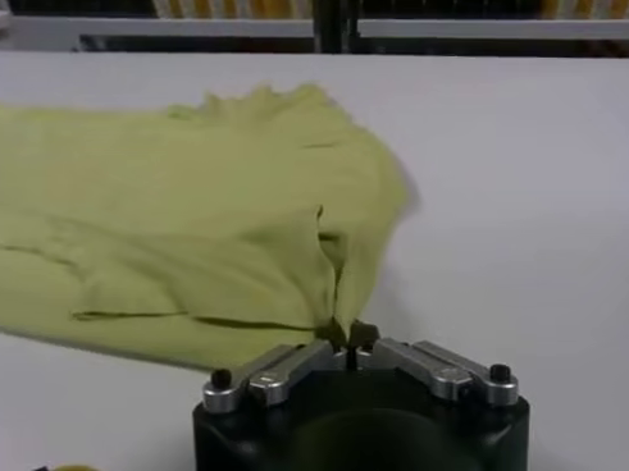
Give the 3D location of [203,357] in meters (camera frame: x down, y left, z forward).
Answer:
(0.072, 0.065, 0.253)

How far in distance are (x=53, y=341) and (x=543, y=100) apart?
511mm

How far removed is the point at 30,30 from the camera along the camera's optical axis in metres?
1.181

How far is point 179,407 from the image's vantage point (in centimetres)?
21.4

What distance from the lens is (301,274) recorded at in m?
0.258

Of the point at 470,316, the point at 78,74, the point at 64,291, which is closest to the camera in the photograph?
the point at 470,316

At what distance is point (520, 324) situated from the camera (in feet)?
0.783

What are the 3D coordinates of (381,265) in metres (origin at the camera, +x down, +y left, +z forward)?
(0.020, -0.045, 0.283)

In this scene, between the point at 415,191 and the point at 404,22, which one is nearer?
the point at 415,191

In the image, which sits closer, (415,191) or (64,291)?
(64,291)

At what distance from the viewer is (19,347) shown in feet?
0.816

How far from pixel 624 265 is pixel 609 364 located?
87mm

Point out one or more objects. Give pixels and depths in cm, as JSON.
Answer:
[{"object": "cloth", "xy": [153, 218], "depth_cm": 32.3}]

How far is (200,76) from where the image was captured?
0.571 meters

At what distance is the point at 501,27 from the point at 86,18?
104.6cm

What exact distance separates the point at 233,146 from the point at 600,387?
1.111 ft

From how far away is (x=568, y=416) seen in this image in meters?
0.196

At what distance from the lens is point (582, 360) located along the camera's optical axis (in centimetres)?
21.8
